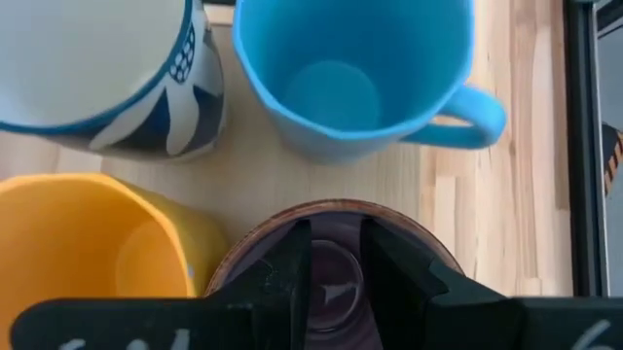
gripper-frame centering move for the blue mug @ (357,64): right 2.2 centimetres; up 5.2 centimetres
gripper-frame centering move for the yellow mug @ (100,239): left 12.4 centimetres; down 3.5 centimetres
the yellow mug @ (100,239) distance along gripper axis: 5.1 centimetres
